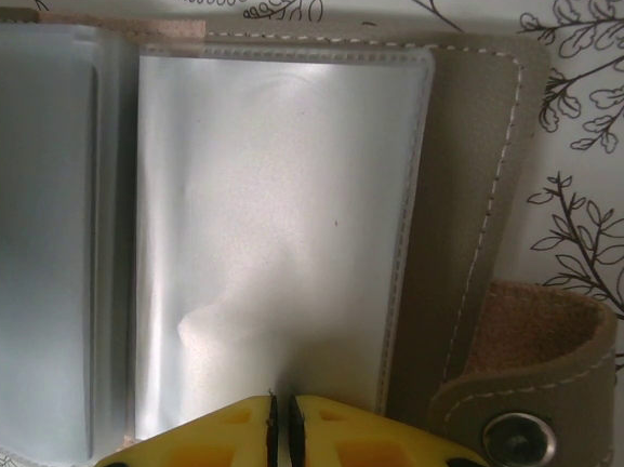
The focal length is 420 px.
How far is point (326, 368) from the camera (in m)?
0.086
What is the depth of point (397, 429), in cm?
7.2
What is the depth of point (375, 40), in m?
0.077
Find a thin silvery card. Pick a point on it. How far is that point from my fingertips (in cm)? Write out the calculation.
Where the fingertips would meet: pixel (286, 413), depth ~ 9.3 cm
Thin silvery card: pixel (279, 152), depth ~ 7.6 cm
Ahead = object depth - fingertip depth = 7.6 - 9.3 = -1.7 cm
Right of the fingertips ~ -0.1 cm
Down from the fingertips ~ -5.3 cm
Distance = sqrt(ahead**2 + right**2 + down**2) = sqrt((-1.7)**2 + (-0.1)**2 + (-5.3)**2) = 5.6 cm
